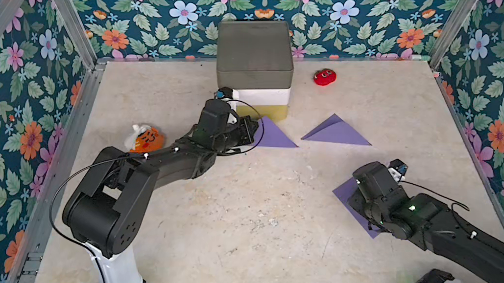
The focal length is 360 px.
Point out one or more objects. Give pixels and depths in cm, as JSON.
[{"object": "small red toy", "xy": [326, 76], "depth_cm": 114.1}]
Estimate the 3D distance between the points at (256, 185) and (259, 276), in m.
0.223
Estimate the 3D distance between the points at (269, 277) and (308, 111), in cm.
48.0
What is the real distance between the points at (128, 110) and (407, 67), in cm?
93.9
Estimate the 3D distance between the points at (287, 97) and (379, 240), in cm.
42.2
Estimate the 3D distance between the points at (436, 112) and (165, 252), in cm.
87.8
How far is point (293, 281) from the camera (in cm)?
80.0
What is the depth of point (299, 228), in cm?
87.4
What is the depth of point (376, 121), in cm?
106.9
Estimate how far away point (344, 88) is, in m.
1.164
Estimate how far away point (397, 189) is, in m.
0.661
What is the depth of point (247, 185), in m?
0.949
